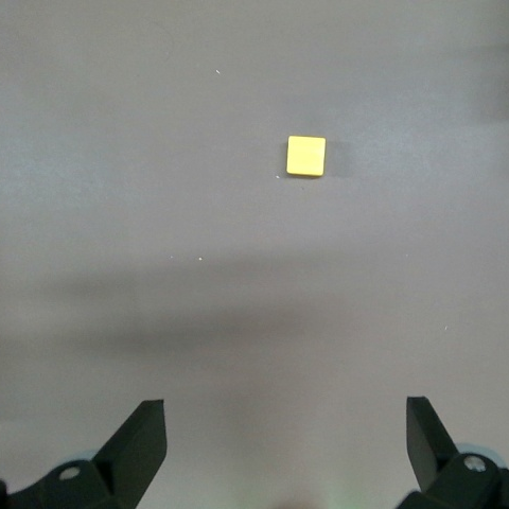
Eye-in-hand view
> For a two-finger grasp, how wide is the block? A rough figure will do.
5 centimetres.
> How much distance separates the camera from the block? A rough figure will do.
56 centimetres.
